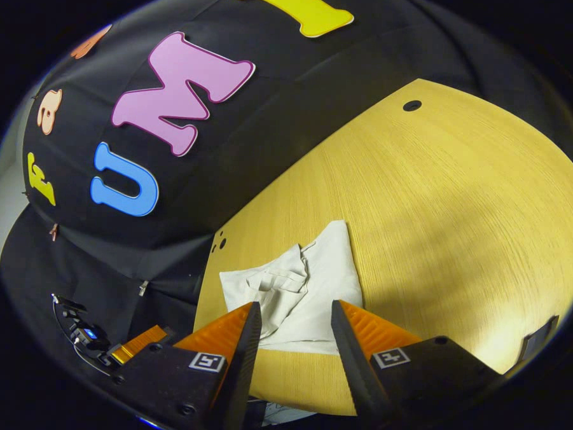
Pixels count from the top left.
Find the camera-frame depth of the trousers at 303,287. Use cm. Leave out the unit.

29.8

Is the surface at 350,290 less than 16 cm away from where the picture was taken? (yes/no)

no

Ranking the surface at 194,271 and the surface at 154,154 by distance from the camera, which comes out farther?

surface at 194,271

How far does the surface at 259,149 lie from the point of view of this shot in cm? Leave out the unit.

56.0

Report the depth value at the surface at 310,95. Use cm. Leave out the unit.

43.1

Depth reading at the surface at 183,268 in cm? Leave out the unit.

94.6

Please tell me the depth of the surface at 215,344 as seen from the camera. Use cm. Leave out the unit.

8.3

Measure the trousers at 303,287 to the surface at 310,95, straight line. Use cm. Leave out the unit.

49.3

